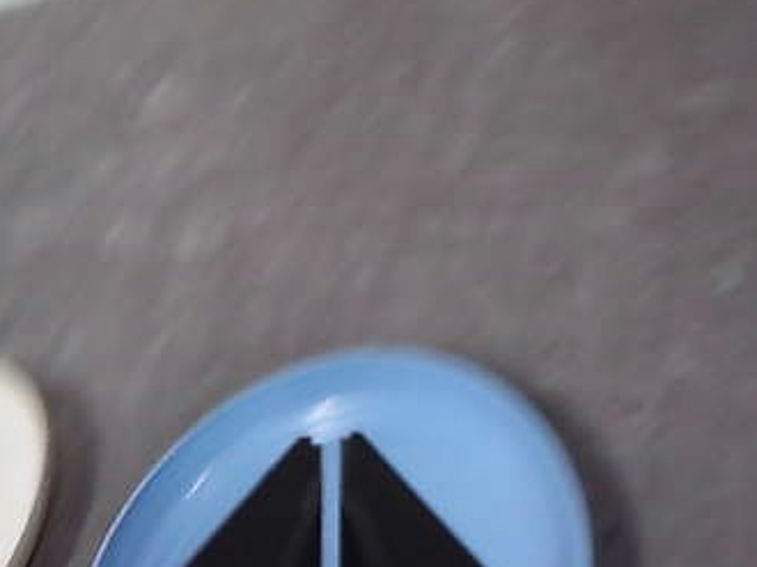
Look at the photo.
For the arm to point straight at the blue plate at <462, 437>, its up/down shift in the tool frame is 14.9cm down.
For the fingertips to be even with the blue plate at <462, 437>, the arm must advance 23.6cm.
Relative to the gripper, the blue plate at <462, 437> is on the right.
